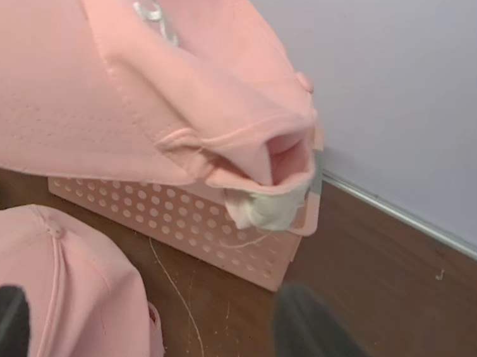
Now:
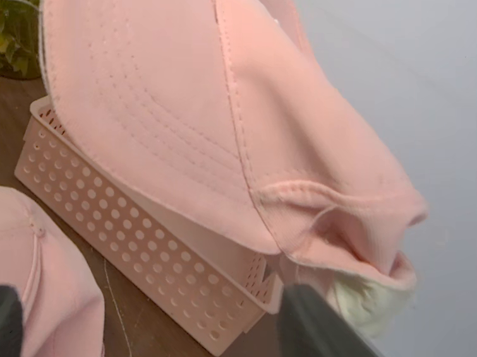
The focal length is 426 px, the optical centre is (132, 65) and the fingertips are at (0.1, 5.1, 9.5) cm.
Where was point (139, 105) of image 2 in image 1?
[26, 118]
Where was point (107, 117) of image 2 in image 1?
[3, 136]
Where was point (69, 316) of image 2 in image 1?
[105, 297]
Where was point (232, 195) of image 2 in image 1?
[139, 151]
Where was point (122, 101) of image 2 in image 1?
[10, 121]
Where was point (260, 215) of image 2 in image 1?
[171, 158]
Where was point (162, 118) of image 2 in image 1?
[51, 120]
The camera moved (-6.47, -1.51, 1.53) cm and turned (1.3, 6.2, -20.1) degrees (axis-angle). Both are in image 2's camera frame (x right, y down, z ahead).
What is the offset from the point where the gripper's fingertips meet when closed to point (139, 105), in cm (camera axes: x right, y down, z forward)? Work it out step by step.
Match in image 1: (26, 118)
Lens distortion: small
Without the rotation = (26, 118) rotated by (-1.3, -6.2, 20.1) degrees = (-38, 80)
Shift in x = -38 - 139 = -177 px
Pixels from centre = -38 - 132 = -170 px
Depth = (focal length × move right - pixels from centre × move ahead) / shift = (426 × (-6.47) - (-170) × 1.53) / (-177) = (-2756.22 - (-260.1)) / (-177) = -2496.12 / (-177) = 14.1 cm
Right of the camera = (x - centre x) × depth / focal length = (139 - 132) × 14.1 / 426 = 0.2 cm
Down from the camera = (y - centre y) × depth / focal length = (105 - 65) × 14.1 / 426 = 1.3 cm
From the fingertips = (right, down, depth) - fingertips = (0.2, 1.3, 14.1) - (0.1, 5.1, 9.5) = (0.1, -3.8, 4.6) cm
Between the fingers? no
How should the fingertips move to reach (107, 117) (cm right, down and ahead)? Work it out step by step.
Match in image 1: (3, 136)
Lens distortion: small
Without the rotation = (3, 136) rotated by (-1.3, -6.2, 20.1) degrees = (-68, 90)
Shift in x = -68 - 107 = -175 px
Pixels from centre = -68 - 132 = -200 px
Depth = (focal length × move right - pixels from centre × move ahead) / shift = (426 × (-6.47) - (-200) × 1.53) / (-175) = (-2756.22 - (-306)) / (-175) = -2450.22 / (-175) = 14.0 cm
Right of the camera = (x - centre x) × depth / focal length = (107 - 132) × 14.0 / 426 = -0.8 cm
Down from the camera = (y - centre y) × depth / focal length = (117 - 65) × 14.0 / 426 = 1.7 cm
From the fingertips = (right, down, depth) - fingertips = (-0.8, 1.7, 14.0) - (0.1, 5.1, 9.5) = (-0.9, -3.4, 4.5) cm
Between the fingers? no
